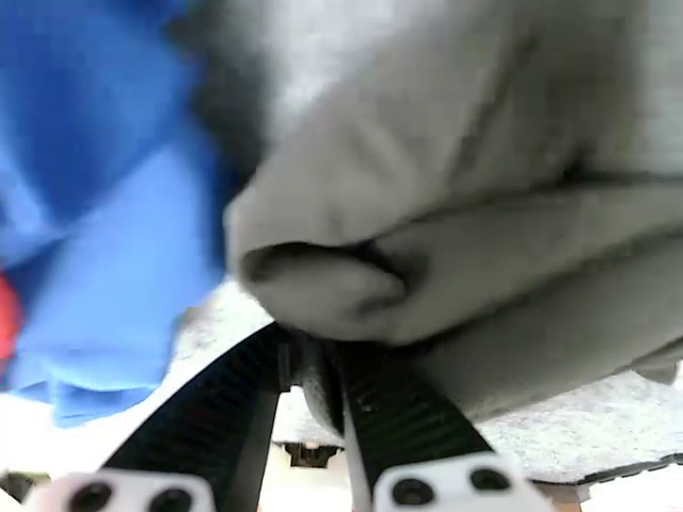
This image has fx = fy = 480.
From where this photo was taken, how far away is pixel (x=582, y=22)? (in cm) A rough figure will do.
Approximately 9 centimeters

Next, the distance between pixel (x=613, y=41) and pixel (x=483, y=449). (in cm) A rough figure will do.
Approximately 8 centimeters

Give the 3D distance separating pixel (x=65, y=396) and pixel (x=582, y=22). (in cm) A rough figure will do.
Approximately 16 centimeters

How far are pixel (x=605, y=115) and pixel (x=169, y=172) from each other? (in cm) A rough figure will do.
Approximately 9 centimeters

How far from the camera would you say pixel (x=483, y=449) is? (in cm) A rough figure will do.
Approximately 8 centimeters

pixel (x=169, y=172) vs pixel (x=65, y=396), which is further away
Pixel (x=65, y=396)

